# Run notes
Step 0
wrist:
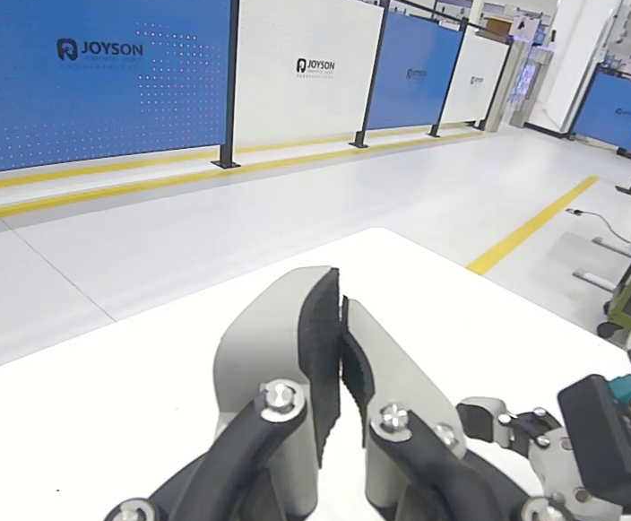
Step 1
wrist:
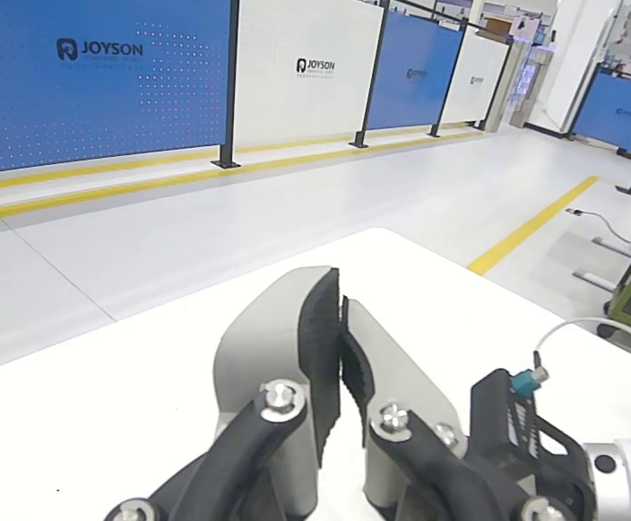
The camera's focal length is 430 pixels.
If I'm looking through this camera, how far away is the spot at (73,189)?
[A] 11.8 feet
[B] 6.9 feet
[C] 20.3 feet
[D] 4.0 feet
B

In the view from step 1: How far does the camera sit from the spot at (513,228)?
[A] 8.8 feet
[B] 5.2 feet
A

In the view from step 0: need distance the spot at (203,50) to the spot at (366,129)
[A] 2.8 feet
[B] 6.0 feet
B

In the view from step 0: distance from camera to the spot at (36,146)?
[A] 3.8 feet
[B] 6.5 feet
B

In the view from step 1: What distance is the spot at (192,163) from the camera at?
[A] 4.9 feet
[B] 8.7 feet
B

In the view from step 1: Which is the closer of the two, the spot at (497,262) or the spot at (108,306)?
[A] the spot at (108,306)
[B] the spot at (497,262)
A

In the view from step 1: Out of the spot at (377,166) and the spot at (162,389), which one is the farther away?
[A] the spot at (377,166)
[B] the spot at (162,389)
A

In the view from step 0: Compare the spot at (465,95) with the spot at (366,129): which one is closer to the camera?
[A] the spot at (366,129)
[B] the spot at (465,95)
A

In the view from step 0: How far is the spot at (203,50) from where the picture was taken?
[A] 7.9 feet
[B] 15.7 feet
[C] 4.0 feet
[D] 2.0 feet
A

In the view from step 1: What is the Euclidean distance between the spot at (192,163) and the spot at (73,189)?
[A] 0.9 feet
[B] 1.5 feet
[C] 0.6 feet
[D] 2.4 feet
D

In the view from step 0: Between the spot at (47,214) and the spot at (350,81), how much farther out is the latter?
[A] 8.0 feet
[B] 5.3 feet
B

